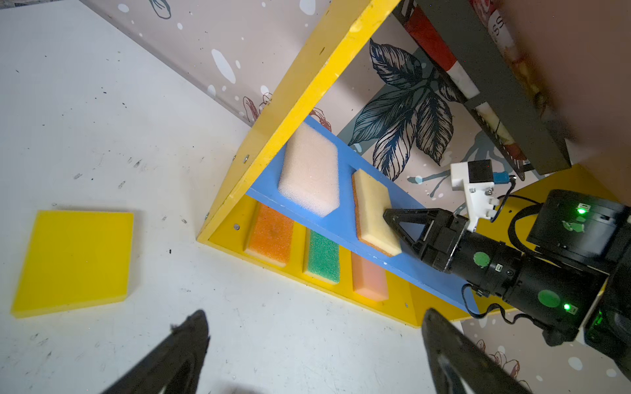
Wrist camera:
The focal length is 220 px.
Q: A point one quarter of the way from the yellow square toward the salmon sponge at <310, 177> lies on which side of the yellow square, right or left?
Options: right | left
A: right
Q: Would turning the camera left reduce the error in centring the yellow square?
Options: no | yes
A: yes
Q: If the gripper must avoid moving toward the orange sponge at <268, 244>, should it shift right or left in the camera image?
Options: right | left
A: right
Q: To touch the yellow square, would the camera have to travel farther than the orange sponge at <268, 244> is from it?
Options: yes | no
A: no
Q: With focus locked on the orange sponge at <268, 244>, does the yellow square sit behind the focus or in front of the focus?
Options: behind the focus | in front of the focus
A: in front of the focus
